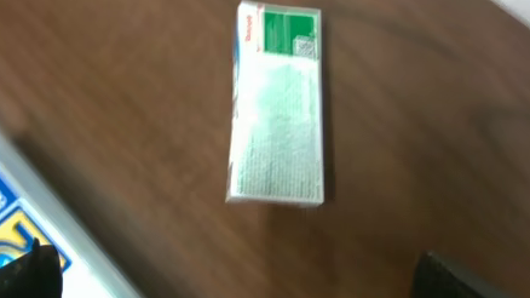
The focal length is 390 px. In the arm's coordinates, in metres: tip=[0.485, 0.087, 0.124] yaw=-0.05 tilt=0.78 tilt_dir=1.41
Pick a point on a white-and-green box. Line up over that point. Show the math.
White-and-green box: pixel (277, 164)
Where the gripper would land: (209, 279)
Error right in the image ≈ 0.034 m
Error up in the image ≈ 0.059 m
Image right, in the arm's axes = (cos(yaw), sin(yaw)) = (cos(-0.05), sin(-0.05)) = (0.999, -0.050)
Image up, in the arm's axes = (-sin(yaw), cos(yaw)) = (0.050, 0.999)
Move = error right × image right + error up × image up = 0.034 × (0.999, -0.050) + 0.059 × (0.050, 0.999) = (0.037, 0.057) m
Target = tip + move = (0.485, 0.087) + (0.037, 0.057) = (0.522, 0.144) m
Distance to move = √(0.037² + 0.057²) = 0.068 m
Lined up already (within 0.02 m)? 0.068 ≥ 0.02, so no
